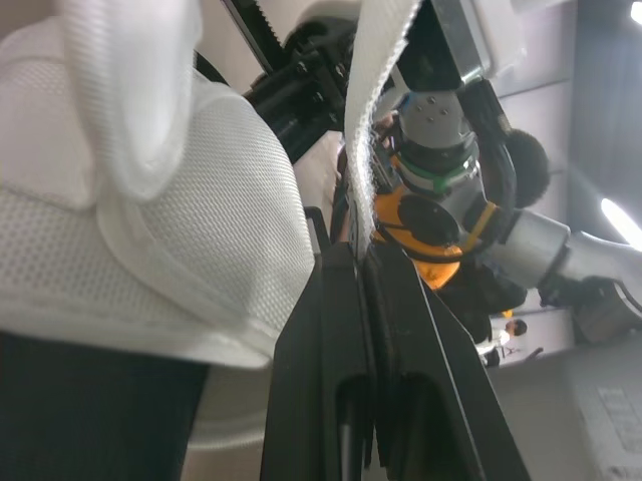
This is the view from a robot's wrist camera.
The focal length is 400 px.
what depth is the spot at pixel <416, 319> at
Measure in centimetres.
6.3 centimetres
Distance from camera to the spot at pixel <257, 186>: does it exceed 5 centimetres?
Yes
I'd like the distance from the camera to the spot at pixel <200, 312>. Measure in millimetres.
84 millimetres
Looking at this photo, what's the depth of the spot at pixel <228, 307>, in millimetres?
89 millimetres
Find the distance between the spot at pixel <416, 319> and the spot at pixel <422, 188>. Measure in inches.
11.2 inches
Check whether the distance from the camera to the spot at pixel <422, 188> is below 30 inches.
Yes
